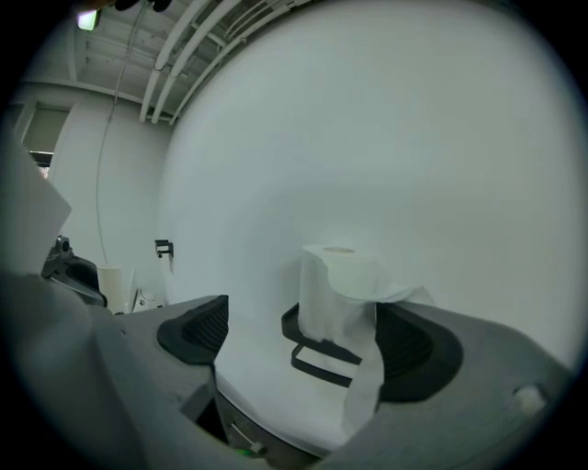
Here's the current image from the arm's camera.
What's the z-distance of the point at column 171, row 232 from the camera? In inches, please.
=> 30.0
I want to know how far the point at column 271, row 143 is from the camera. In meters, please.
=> 0.295
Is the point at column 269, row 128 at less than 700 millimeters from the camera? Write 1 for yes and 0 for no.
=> 1
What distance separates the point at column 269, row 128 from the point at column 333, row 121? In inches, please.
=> 6.6
